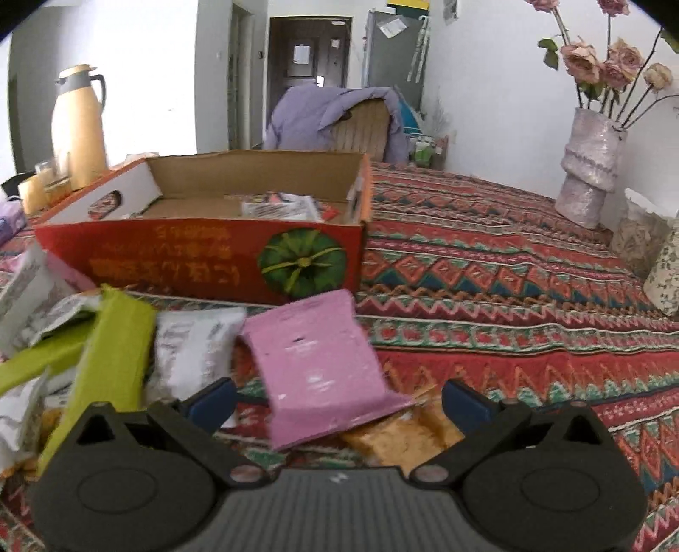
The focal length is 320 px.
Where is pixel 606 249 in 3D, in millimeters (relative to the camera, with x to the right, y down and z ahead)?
(469, -101, 403)

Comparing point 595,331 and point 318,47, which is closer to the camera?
point 595,331

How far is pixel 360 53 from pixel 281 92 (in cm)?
128.8

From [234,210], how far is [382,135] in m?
0.895

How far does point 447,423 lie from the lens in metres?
0.145

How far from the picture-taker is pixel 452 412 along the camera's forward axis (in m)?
0.114

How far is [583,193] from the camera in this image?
18.02 inches

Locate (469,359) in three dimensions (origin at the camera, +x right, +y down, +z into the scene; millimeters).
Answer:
(88, 36, 202)

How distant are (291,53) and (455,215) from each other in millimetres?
4676

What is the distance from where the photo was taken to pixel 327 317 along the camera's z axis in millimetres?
193

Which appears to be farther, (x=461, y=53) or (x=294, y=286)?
(x=461, y=53)

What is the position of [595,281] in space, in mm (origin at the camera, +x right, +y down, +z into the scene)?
(330, -33, 310)

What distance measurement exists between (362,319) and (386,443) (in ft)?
0.341

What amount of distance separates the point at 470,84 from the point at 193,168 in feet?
5.435

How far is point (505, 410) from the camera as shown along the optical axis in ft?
0.258

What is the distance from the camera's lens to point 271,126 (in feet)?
3.580

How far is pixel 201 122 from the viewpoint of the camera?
2.334 m

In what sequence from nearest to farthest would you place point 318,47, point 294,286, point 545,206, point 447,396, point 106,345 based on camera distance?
point 447,396 < point 106,345 < point 294,286 < point 545,206 < point 318,47

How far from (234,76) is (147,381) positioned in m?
3.957

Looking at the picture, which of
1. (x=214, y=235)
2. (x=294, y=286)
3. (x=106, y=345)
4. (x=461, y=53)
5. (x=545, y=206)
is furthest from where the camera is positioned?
(x=461, y=53)

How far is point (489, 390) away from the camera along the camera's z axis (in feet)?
0.594

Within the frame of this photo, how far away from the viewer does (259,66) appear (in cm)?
330.9

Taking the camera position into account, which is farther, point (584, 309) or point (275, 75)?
point (275, 75)
